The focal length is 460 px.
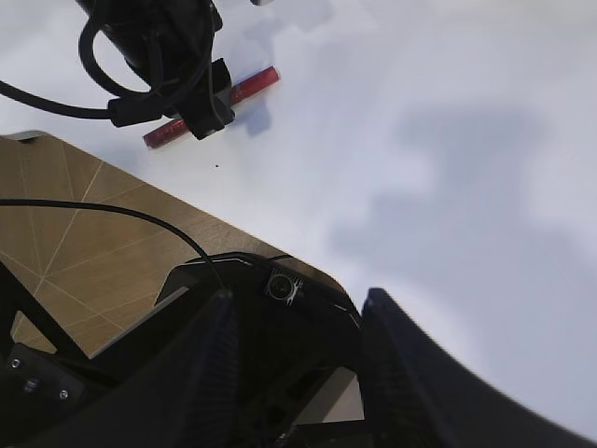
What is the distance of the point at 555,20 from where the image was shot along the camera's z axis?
0.34 metres

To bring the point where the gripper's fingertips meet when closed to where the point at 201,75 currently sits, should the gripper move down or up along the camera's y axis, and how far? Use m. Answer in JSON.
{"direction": "up", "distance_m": 0.102}

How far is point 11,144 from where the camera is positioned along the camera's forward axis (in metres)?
1.43

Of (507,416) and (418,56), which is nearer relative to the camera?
(507,416)

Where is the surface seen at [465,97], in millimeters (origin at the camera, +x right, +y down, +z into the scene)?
(125, -83, 348)

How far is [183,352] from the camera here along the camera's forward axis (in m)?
0.09

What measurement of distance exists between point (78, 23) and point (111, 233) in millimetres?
930

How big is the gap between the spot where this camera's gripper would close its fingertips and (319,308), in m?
0.85

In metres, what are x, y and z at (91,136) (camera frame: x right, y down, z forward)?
(-0.192, -0.065, 0.425)

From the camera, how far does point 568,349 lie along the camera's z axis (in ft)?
1.00

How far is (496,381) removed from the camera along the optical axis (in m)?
0.31

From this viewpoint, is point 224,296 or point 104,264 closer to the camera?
point 224,296

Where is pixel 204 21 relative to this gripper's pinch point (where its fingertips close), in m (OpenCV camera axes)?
(-0.053, -0.130, 0.140)

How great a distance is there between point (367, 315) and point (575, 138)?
290 millimetres

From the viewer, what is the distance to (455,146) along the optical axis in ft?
1.13

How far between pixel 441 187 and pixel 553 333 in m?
0.12

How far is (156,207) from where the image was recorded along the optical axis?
1263 millimetres

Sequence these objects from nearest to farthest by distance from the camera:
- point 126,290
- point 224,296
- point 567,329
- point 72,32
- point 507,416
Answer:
point 507,416 < point 224,296 < point 567,329 < point 72,32 < point 126,290

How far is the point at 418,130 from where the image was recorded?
352mm

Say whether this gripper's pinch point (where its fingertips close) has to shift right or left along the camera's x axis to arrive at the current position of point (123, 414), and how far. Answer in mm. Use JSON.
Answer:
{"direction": "left", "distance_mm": 25}

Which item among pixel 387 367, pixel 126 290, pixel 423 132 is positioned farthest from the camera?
pixel 126 290

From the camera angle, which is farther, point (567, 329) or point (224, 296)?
point (567, 329)

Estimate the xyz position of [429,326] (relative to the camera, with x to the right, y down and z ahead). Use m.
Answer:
(0.092, 0.085, 0.327)

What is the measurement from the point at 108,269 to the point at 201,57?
3.758 ft

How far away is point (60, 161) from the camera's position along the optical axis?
53.89 inches

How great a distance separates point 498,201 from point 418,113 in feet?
0.29

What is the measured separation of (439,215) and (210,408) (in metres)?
0.28
